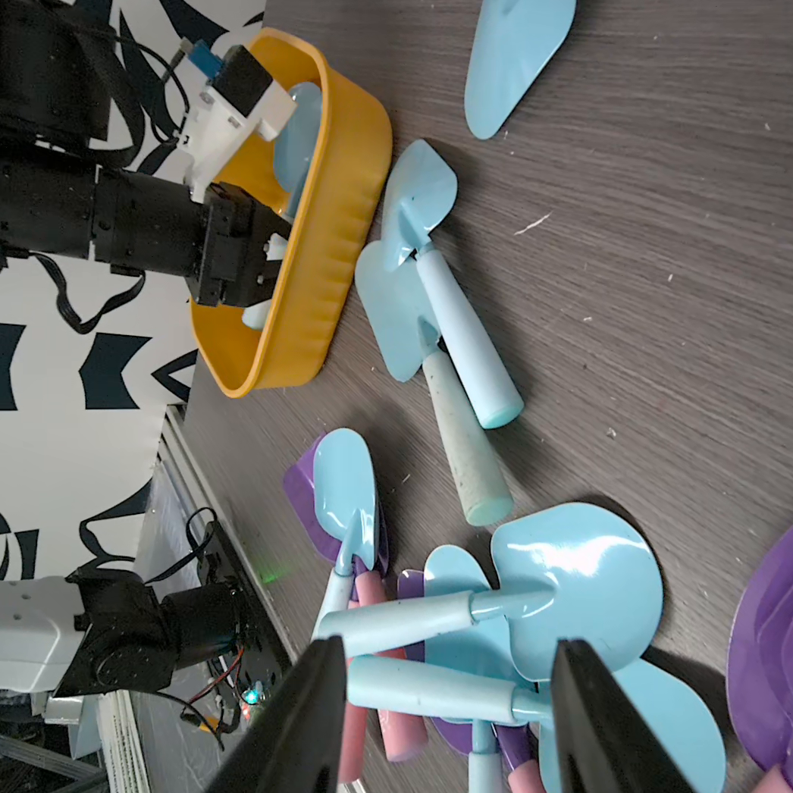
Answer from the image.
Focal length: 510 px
Q: If the end effector should aim straight at the pink handle located at x=405, y=733, what in-plane move is needed?
(1) left 1.2 in, down 8.5 in
(2) right 1.2 in, up 8.5 in
(3) right 1.2 in, down 8.5 in
(4) left 1.2 in, up 8.5 in
A: (1)
Q: In this image, is the blue shovel located at x=577, y=565 less than 4 in from the tips of the fingers?
(1) No
(2) Yes
A: (1)
Q: Please report the left/right offset of the pale handle located at x=486, y=379 from the gripper. Measure in inches.
A: Right 0.5 in.
Q: How far must the jaws travel forward to reach the level of the pink handle located at x=405, y=733?
(1) 8.6 in
(2) 4.4 in
A: (2)
